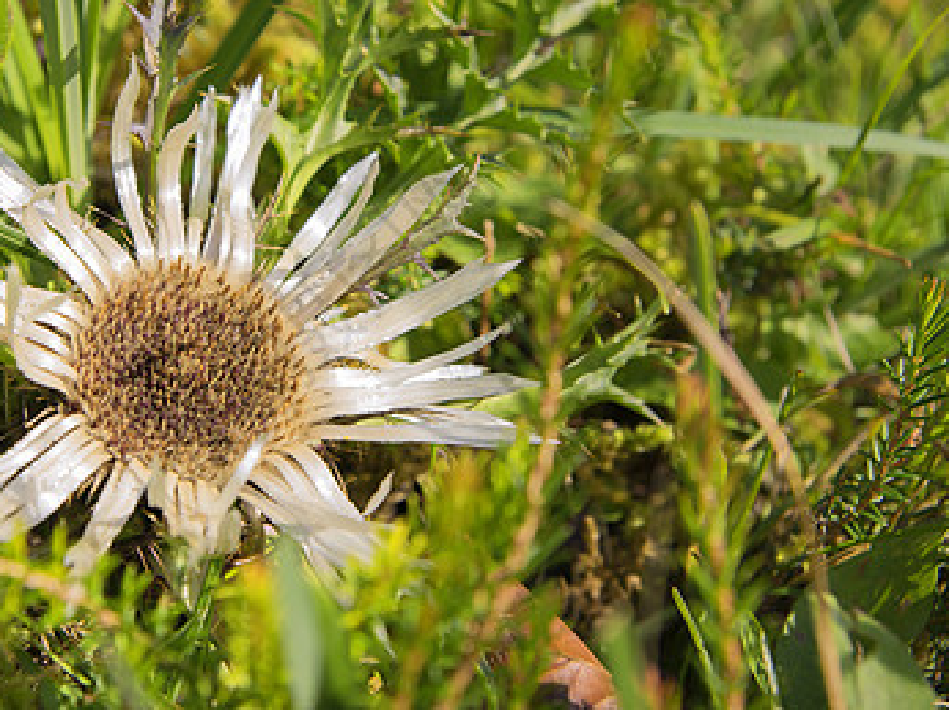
Query: I need the width of the flower disc florets. In centimeters, please.
Result: 2.8
Query: Say the depth of the flower disc florets. In centimeters, please.
Result: 20.7
